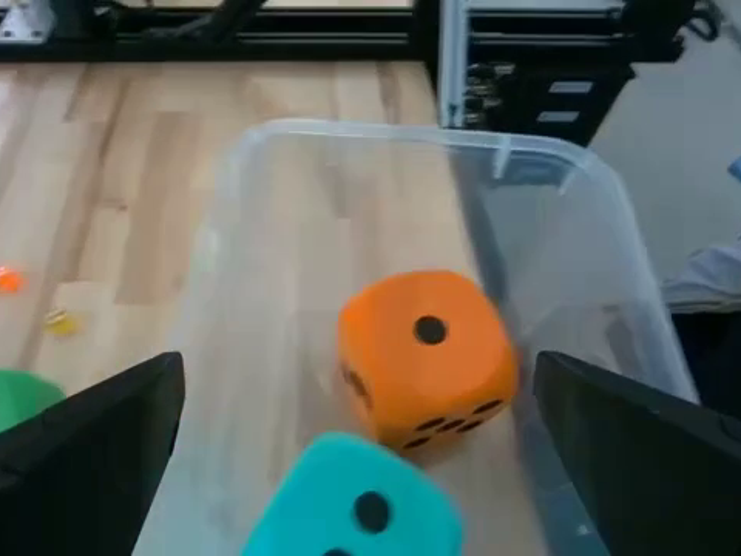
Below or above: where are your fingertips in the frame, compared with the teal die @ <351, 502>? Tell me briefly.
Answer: In the frame, the fingertips are above the teal die @ <351, 502>.
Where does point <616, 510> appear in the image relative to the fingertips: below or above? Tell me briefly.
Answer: Point <616, 510> appears below the fingertips in the image.
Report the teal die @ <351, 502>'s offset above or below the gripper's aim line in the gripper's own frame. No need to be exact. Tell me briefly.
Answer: Go 11 centimetres down.
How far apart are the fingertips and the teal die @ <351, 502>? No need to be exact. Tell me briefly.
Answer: It measures 13 centimetres.
